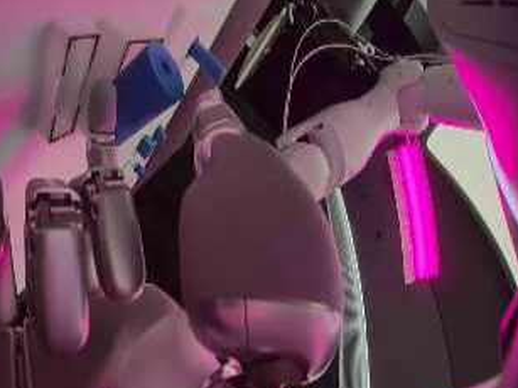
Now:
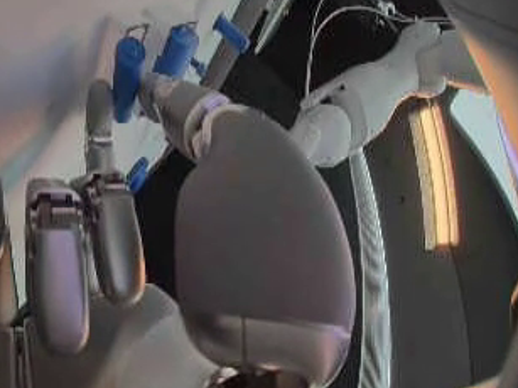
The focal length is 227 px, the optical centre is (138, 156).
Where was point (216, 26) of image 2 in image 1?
[191, 52]
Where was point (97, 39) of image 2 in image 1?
[45, 48]
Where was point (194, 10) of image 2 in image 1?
[167, 31]
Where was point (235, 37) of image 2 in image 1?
[213, 68]
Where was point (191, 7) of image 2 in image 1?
[163, 27]
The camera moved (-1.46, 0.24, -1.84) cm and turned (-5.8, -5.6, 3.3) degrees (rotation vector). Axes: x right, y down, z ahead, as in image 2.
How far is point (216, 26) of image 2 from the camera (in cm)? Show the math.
Match in image 1: (191, 52)
Lens distortion: too large to triangulate
Depth ~ 23.2 cm
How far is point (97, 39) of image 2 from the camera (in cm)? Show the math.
Match in image 1: (45, 48)
Lens distortion: too large to triangulate
Depth ~ 11.5 cm
